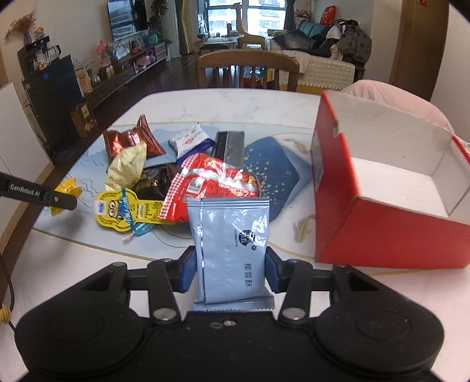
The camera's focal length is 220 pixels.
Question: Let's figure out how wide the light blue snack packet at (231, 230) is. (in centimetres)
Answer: 4.2 cm

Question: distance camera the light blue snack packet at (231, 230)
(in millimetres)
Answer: 136 mm

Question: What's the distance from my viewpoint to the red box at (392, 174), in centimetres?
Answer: 30.3 cm

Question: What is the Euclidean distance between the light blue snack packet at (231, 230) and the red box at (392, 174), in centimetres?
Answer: 33.3 cm

